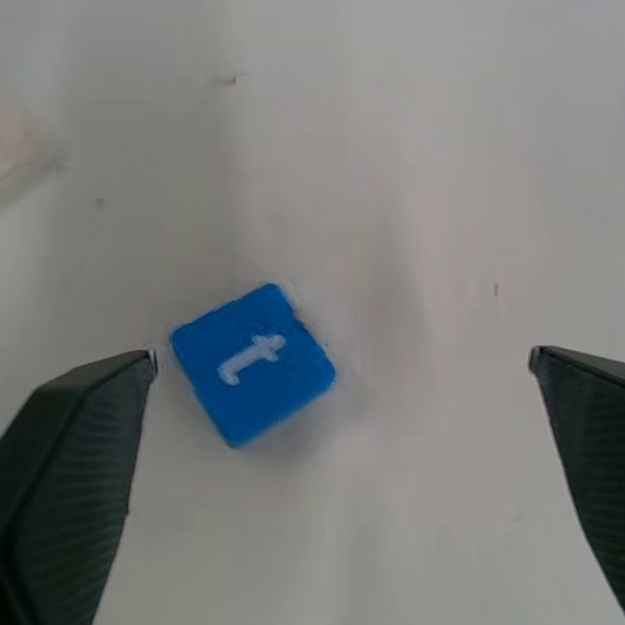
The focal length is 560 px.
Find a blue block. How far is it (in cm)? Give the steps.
Pixel: (256, 365)
Endpoints: (197, 394), (305, 328)
Size in the image = sqrt((305 - 197)^2 + (394 - 328)^2) = 127 px
Real size ≈ 3.4 cm
Depth = focal length * real size / size in the image = 560 * 3.4 / 127 = 15.0 cm
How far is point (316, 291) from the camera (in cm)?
17.8
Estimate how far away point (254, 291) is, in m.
0.155
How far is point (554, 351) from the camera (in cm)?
9.9
